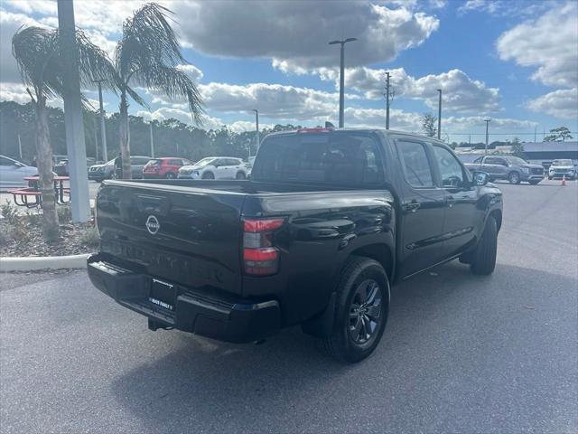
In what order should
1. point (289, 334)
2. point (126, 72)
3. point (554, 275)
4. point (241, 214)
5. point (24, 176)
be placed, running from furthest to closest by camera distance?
point (24, 176), point (126, 72), point (554, 275), point (289, 334), point (241, 214)

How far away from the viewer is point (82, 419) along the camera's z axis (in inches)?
107

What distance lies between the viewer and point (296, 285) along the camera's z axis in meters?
2.84

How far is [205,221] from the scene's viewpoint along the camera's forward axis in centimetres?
278

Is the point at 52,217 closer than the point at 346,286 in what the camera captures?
No

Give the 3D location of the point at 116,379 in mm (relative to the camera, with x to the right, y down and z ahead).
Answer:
(-1299, 1224, 3205)

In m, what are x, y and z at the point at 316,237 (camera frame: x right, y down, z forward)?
(0.19, 0.14, 2.94)

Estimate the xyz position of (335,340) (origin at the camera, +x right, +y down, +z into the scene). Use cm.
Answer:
(35, 94, 323)

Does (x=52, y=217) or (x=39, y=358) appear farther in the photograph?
(x=52, y=217)

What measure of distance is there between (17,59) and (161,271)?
21.9 feet

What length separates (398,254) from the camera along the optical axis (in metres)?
3.90

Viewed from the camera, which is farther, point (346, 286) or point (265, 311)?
point (346, 286)

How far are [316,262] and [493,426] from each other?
1516 millimetres

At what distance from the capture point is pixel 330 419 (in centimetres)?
275

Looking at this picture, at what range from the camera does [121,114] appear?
9.14 metres

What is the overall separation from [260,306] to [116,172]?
16.4 metres

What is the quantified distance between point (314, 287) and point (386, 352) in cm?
119

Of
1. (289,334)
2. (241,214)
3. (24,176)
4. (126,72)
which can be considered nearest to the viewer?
(241,214)

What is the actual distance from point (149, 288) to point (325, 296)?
1331 mm

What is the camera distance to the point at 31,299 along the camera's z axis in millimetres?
4816

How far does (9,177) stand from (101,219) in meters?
16.3

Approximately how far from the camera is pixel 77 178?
853 centimetres

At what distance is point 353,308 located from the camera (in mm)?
3424
